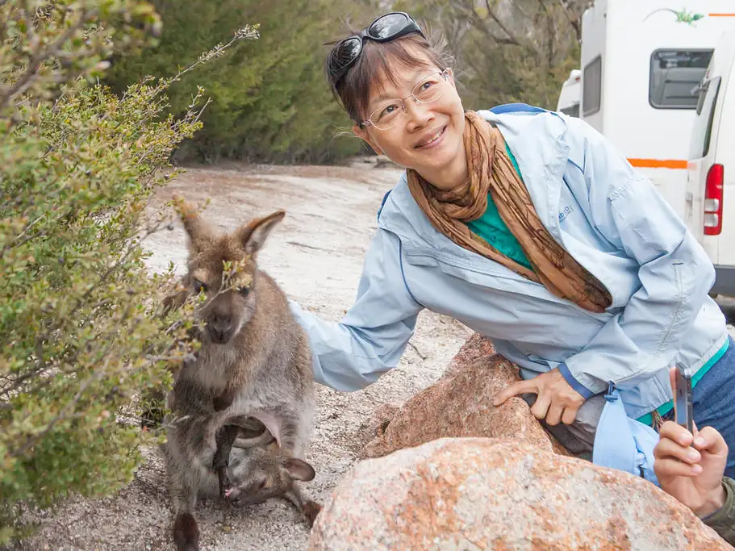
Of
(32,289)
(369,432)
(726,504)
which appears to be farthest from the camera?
(369,432)

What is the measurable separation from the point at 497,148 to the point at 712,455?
3.32 feet

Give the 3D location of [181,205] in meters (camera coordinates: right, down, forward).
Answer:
(-0.47, -0.18, 2.30)

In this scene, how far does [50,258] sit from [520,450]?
3.65 ft

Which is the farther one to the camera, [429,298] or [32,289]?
[429,298]

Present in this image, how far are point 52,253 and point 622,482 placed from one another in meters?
1.34

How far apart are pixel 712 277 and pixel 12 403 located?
1.89 metres

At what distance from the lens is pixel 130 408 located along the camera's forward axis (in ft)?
9.09

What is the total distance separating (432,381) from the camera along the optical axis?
486cm

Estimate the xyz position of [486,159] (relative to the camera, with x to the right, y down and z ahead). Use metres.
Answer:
(0.33, -0.33, 2.56)

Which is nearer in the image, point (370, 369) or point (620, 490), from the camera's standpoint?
point (620, 490)

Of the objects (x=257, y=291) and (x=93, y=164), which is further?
(x=257, y=291)

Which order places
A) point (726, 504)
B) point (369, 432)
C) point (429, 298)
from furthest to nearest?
point (369, 432)
point (429, 298)
point (726, 504)

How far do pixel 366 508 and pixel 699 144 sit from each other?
658cm

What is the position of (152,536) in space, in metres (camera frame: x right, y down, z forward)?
(-0.67, 0.81, 2.85)

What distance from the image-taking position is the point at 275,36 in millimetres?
14499

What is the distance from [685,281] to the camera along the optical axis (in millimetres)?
2526

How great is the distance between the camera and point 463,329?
609 centimetres

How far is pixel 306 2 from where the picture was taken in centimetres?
1540

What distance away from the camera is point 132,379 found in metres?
1.88

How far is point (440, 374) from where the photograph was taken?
4995 millimetres

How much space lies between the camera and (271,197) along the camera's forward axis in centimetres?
1142

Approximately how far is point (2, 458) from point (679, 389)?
1.59 meters
